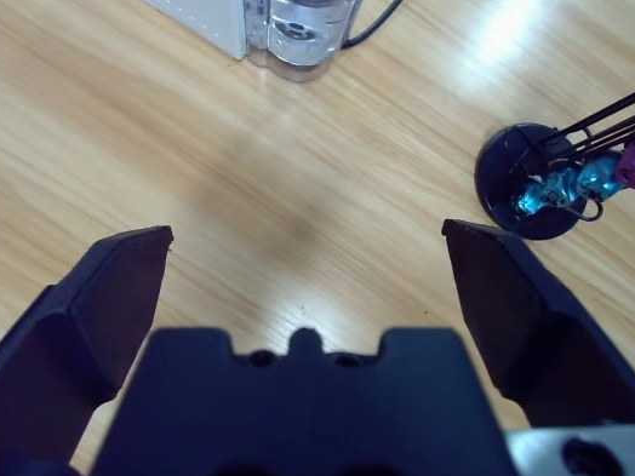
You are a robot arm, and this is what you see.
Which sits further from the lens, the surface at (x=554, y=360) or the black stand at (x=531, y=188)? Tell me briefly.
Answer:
Probably the black stand at (x=531, y=188).
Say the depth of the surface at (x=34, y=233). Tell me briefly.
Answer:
Somewhere near 0.277 meters.
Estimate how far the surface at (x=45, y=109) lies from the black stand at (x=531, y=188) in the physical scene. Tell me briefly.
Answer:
Around 0.409 meters.
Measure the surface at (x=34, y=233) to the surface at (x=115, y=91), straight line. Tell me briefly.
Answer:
Somewhere around 0.134 meters.
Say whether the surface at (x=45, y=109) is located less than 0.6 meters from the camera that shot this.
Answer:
yes
